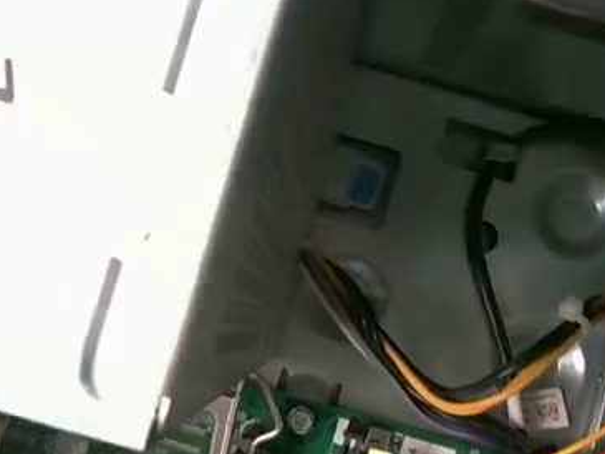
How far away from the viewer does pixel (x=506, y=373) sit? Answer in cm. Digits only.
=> 14.6
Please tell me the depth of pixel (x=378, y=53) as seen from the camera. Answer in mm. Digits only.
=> 208
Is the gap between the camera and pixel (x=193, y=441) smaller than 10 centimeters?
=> No.
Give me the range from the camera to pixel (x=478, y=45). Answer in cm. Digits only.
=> 17.8
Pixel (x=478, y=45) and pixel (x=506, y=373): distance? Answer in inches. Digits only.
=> 3.5
